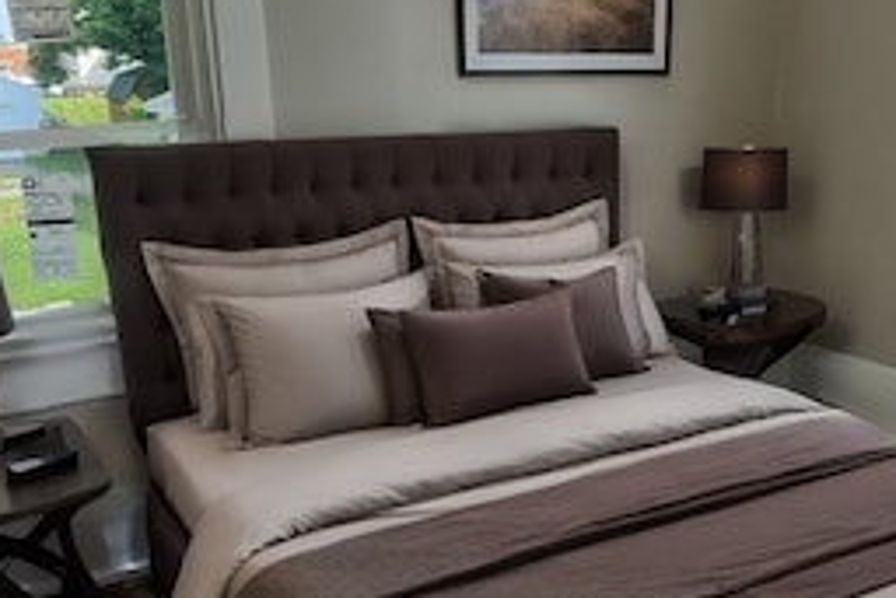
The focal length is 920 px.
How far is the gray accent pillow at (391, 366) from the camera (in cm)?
232.8
